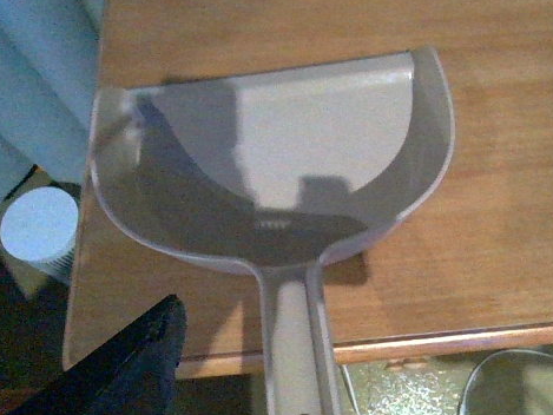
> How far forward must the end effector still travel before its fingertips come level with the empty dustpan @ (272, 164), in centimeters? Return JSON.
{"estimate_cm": 22.7}
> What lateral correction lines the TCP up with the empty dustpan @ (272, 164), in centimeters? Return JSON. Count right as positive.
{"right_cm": -4.8}
